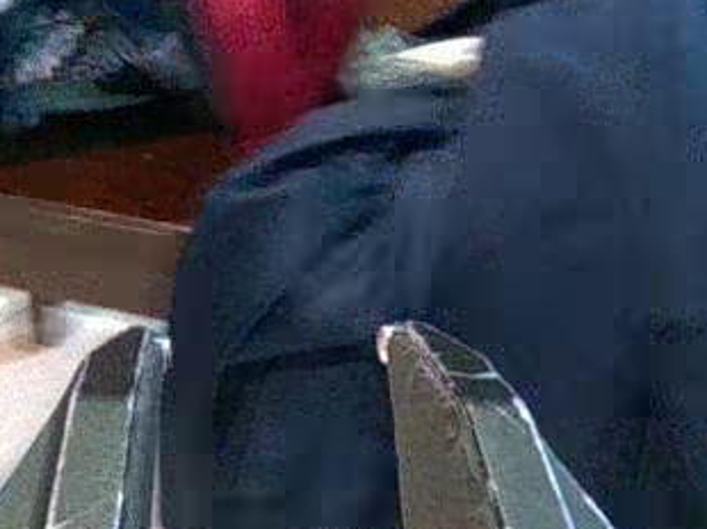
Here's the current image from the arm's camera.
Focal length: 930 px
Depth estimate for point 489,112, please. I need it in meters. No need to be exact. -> Around 0.44 m.
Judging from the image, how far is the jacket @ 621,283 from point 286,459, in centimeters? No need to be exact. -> 16 cm
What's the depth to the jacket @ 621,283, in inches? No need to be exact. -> That's 15 in.
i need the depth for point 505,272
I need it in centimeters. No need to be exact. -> I'd say 39 cm.
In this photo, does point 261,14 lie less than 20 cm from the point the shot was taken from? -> No.
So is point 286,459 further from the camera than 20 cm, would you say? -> Yes.
